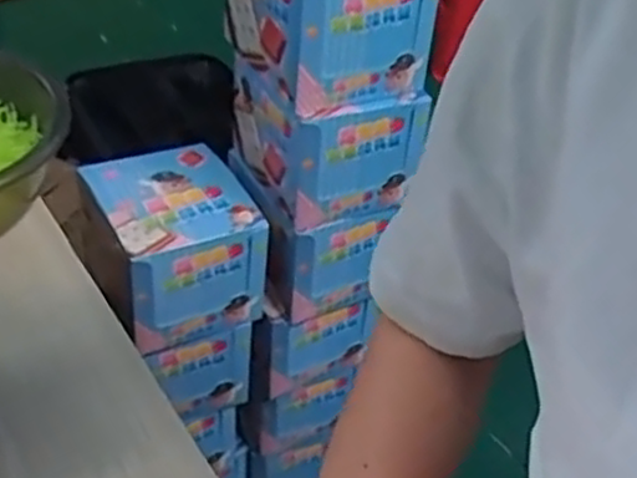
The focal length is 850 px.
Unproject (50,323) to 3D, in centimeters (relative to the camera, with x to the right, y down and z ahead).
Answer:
(-17.9, 5.6, 58.4)

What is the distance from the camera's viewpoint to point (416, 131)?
34.62 inches

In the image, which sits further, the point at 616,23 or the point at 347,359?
the point at 347,359

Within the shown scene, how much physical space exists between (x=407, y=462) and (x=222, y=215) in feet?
1.675

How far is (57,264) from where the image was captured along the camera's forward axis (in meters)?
0.622

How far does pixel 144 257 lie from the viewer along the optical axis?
84.0 centimetres

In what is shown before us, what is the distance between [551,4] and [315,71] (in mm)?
532

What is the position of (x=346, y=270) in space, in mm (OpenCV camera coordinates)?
(32, 36, 956)

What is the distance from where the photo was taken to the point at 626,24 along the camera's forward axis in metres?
0.242

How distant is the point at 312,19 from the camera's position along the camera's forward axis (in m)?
0.764

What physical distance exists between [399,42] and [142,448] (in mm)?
480

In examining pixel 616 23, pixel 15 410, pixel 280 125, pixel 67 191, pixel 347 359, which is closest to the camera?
pixel 616 23

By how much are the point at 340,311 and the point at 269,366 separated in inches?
4.53

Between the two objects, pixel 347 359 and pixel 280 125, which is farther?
pixel 347 359

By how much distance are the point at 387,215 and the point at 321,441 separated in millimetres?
383

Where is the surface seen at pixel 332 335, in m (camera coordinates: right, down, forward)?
(0.018, 0.118, 1.035)

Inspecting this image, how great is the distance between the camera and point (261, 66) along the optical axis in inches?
33.93

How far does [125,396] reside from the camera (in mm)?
542

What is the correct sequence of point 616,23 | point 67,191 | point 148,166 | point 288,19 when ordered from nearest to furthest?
1. point 616,23
2. point 288,19
3. point 148,166
4. point 67,191

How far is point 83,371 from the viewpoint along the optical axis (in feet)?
1.838

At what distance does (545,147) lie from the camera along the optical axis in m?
0.283

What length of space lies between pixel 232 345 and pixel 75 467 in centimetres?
46.6

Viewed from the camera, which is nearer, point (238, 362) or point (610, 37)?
point (610, 37)
